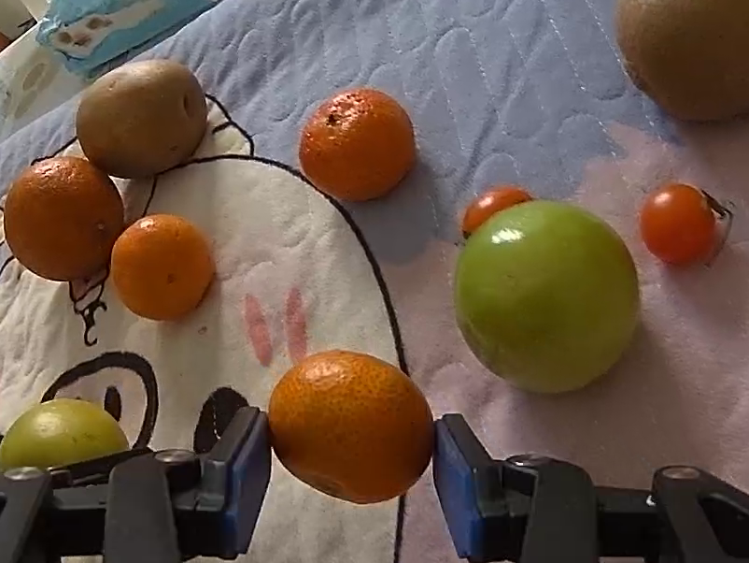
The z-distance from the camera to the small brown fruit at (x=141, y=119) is 29.3 centimeters.
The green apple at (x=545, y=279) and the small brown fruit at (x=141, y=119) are 20.4 centimeters apart.
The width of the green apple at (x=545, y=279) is 4.6 centimeters.
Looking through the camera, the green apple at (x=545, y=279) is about 15.8 centimeters away.
